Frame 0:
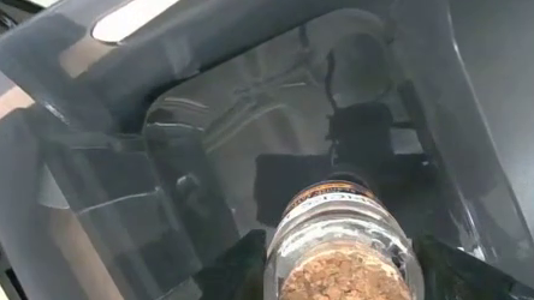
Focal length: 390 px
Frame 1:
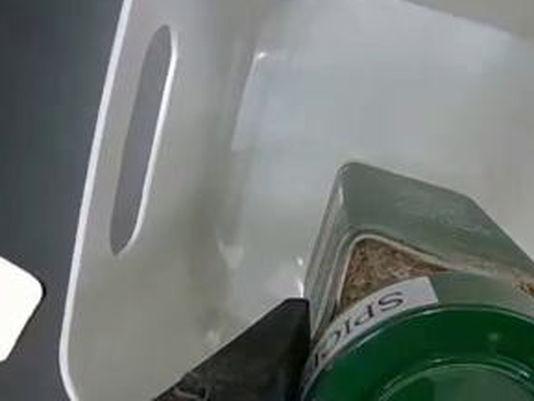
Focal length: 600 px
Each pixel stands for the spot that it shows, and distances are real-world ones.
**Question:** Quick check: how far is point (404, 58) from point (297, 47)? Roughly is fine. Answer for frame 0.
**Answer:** Best guess: 46 millimetres.

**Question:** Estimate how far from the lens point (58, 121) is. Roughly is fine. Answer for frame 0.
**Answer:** 141 millimetres or so.

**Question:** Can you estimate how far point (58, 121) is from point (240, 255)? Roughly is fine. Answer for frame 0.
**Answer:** Approximately 91 millimetres.

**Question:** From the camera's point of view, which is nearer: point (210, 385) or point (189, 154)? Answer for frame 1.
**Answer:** Point (210, 385) sits closer.

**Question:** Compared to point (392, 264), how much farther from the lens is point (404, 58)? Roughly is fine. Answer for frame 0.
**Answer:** 83 millimetres more distance.

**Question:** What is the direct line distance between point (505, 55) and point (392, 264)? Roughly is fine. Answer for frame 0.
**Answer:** It's about 120 millimetres.

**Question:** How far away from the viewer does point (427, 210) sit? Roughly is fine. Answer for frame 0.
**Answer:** Depth: 164 millimetres.

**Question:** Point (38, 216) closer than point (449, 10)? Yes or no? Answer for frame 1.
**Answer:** no

